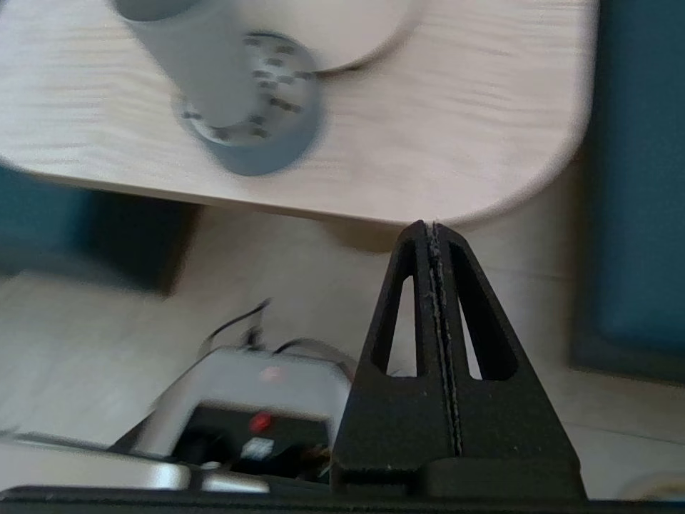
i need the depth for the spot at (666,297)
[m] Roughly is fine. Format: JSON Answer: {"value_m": 0.58}
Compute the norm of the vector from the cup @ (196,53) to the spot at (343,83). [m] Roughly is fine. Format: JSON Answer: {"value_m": 0.17}
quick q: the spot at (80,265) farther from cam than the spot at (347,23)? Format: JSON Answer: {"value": true}
